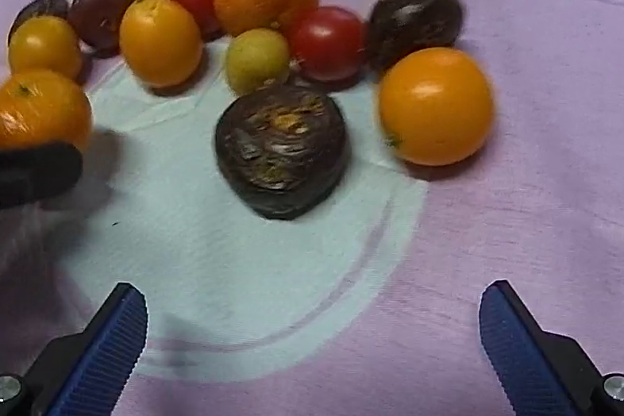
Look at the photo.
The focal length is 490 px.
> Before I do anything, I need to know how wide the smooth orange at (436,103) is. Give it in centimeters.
4 cm
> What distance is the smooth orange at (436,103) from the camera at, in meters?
0.14 m
